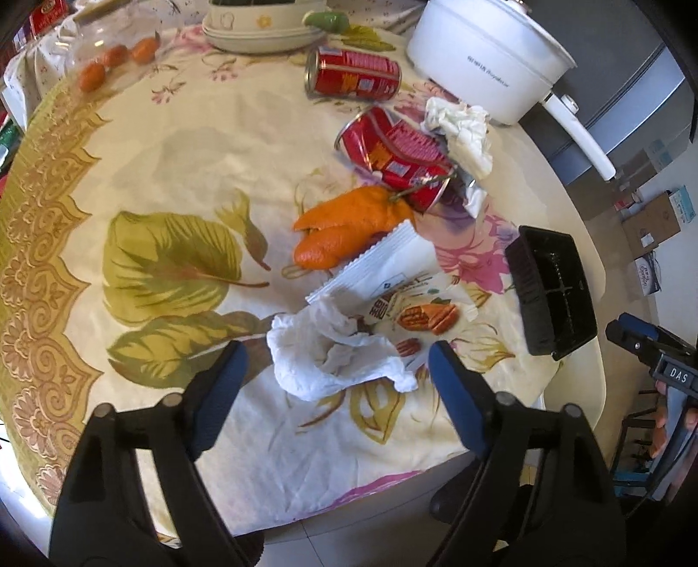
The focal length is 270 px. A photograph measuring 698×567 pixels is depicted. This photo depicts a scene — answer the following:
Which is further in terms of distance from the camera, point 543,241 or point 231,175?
point 543,241

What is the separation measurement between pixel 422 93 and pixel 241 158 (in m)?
0.249

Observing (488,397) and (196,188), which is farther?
(196,188)

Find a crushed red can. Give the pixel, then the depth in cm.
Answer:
(397, 157), 17.1 cm

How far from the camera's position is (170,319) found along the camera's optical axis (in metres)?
0.131

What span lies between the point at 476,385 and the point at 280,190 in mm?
163

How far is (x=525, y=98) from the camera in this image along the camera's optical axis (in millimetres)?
237

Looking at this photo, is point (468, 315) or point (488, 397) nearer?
point (488, 397)

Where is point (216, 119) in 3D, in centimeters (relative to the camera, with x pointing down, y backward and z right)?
(-13.2, -18.5, -10.3)

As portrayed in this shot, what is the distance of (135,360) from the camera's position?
117 mm

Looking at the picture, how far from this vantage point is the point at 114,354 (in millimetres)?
114

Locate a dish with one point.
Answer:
(259, 26)

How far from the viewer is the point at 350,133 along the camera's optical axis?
0.162 metres

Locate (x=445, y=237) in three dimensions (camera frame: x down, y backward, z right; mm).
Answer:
(-28, -193, 82)

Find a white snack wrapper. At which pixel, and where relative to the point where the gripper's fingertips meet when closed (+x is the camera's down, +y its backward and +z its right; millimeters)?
(392,279), offset (-32, -1, 28)

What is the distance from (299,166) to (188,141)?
96 mm

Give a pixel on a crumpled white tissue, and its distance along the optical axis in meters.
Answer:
[336, 362], 0.120 meters

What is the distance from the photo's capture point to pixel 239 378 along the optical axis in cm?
9.6

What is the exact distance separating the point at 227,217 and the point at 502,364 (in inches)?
8.80

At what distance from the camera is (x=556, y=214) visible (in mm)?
268

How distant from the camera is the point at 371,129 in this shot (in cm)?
16.3
